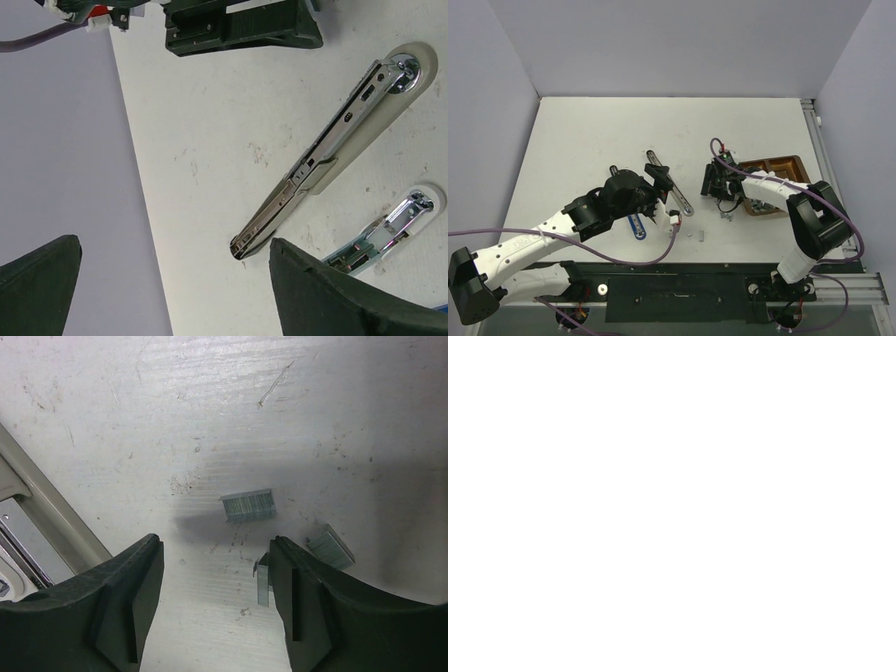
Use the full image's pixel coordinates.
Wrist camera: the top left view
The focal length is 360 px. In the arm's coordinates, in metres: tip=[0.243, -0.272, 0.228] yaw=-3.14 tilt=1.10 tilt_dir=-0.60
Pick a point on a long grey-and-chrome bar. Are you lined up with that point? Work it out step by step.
Long grey-and-chrome bar: pixel (333, 141)
Where the gripper would land, going straight down: (438, 172)
Gap right in the picture ≈ -0.072 m
Gap up in the picture ≈ 0.013 m
Picture right, in the arm's axes = (cos(yaw), sin(yaw)) = (cos(-3.14), sin(-3.14)) = (-1.000, -0.002)
Picture up, in the arm's axes = (-sin(yaw), cos(yaw)) = (0.002, -1.000)
Move = gap right * picture right + gap up * picture up = -0.072 * (-1.000, -0.002) + 0.013 * (0.002, -1.000) = (0.072, -0.013) m
Target = tip + move = (0.243, -0.272) + (0.072, -0.013) = (0.315, -0.285) m
Length of the move = sqrt(0.072^2 + (-0.013)^2) = 0.073 m
Lined up (within 0.02 m)? 0.073 >= 0.02, so no
